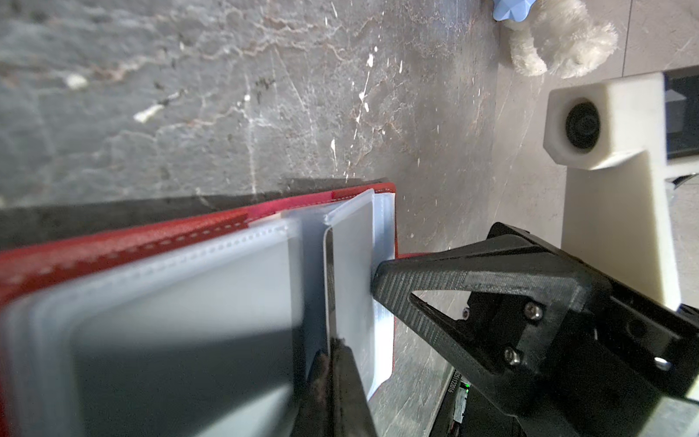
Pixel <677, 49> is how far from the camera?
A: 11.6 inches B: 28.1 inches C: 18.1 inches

C: 18.1 inches

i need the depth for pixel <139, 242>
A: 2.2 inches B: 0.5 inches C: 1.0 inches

A: 2.2 inches

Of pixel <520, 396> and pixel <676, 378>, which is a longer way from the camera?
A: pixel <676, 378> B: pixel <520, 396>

B: pixel <520, 396>

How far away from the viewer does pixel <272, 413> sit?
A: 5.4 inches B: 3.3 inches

B: 3.3 inches

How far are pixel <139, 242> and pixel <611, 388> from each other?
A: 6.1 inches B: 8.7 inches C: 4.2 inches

A: 6.1 inches

